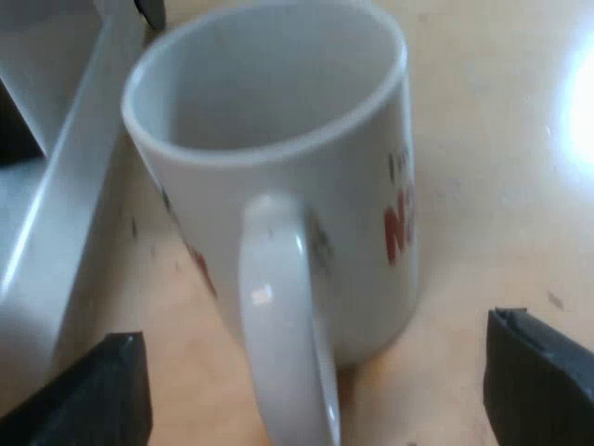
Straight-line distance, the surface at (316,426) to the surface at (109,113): 20cm.
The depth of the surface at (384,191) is 16cm.
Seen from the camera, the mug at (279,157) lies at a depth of 14cm.
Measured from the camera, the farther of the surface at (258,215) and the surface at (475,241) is the surface at (475,241).
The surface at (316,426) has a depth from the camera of 14cm.
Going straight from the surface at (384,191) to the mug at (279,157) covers 4cm.
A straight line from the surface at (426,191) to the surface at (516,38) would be 14cm long.
